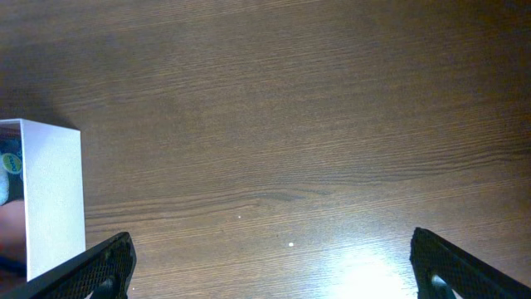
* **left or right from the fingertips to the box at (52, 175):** left
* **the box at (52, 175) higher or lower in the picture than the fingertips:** higher
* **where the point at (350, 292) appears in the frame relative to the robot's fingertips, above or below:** below
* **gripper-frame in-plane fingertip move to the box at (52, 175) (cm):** left: 24.5, down: 8.5
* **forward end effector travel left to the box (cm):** 19.4
